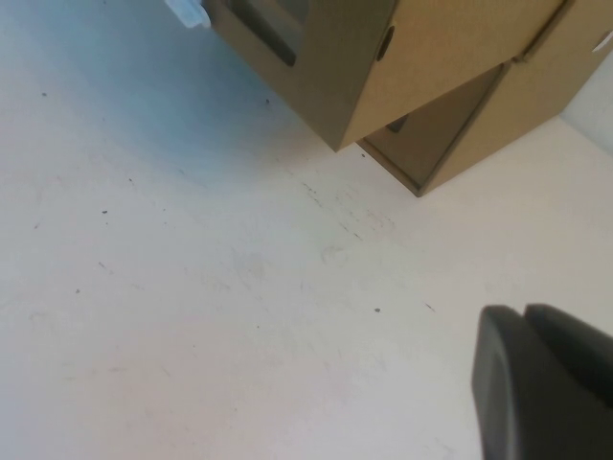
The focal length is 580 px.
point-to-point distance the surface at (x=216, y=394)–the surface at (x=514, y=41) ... 287 millimeters.
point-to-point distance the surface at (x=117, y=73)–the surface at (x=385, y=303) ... 298 millimeters.
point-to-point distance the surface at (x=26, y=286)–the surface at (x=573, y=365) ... 317 millimeters.
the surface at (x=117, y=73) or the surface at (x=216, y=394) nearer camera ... The surface at (x=216, y=394).
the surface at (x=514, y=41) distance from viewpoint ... 375 millimeters.
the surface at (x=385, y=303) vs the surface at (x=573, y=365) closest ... The surface at (x=573, y=365).
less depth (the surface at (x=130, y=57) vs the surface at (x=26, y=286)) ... The surface at (x=26, y=286).
